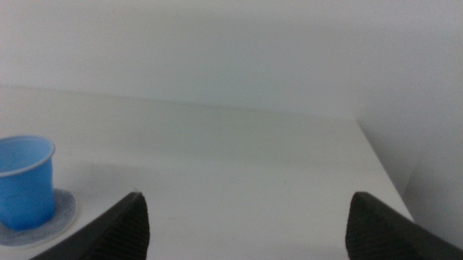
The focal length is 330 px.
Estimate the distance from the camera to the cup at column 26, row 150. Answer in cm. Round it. ~34 centimeters
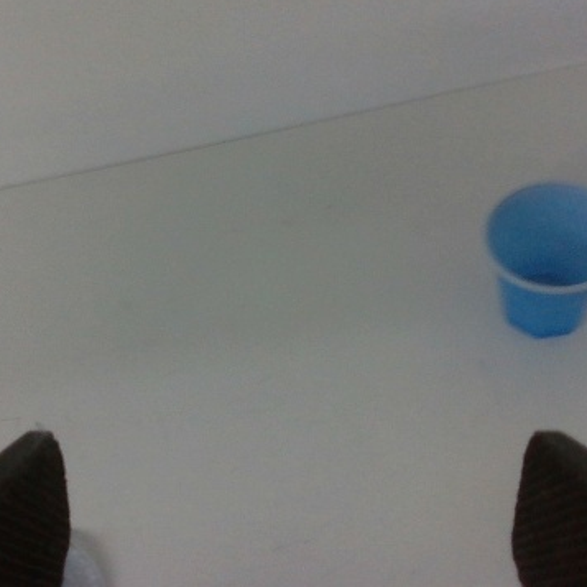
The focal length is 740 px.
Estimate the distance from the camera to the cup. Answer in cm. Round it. ~42 centimeters
